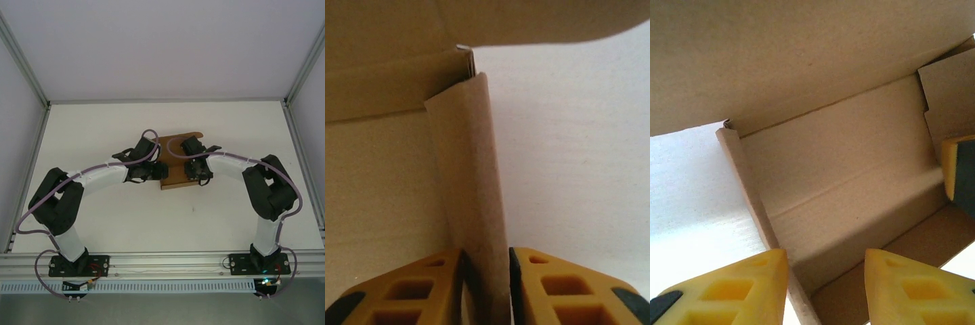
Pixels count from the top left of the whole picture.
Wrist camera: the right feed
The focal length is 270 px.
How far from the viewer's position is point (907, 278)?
6.9 centimetres

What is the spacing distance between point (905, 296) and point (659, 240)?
0.377 ft

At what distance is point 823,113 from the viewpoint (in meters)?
0.142

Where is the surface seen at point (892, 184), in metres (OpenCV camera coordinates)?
(0.049, 0.014, 0.160)

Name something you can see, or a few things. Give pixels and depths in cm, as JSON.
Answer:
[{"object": "box floor", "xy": [841, 183], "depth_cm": 14.9}]

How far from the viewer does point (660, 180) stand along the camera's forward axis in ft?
0.418

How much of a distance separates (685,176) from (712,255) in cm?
4.2

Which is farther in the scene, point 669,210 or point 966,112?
point 966,112

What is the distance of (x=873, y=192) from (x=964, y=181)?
0.049 meters

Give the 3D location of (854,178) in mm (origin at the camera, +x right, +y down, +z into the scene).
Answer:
(24, 9, 151)

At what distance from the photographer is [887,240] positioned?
0.165 metres

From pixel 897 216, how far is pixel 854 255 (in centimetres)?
3.6

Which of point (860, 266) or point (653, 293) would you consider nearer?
point (653, 293)

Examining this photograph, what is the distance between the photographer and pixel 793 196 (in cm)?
14.1

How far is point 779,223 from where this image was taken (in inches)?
5.47

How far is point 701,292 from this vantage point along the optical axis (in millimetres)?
64

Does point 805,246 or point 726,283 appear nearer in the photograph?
point 726,283

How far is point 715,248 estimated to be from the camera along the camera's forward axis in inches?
5.34
